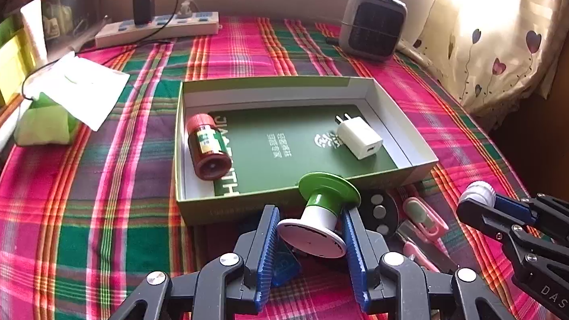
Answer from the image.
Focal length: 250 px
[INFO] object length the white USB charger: 6 centimetres
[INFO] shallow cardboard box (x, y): (413, 156)
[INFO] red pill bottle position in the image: (207, 146)
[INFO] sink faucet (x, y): not in this picture
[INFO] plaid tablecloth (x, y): (108, 197)
